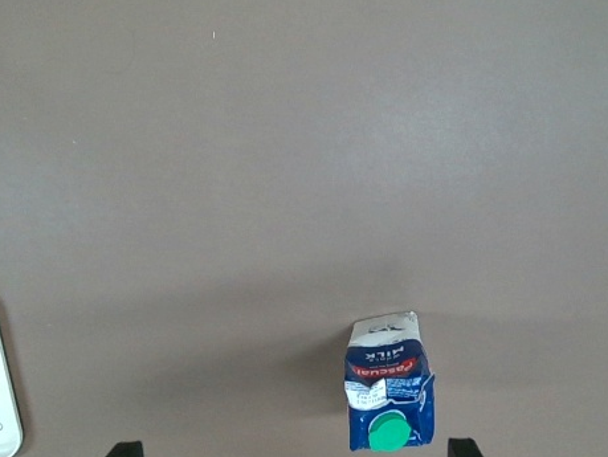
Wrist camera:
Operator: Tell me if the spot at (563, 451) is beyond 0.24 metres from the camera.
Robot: yes
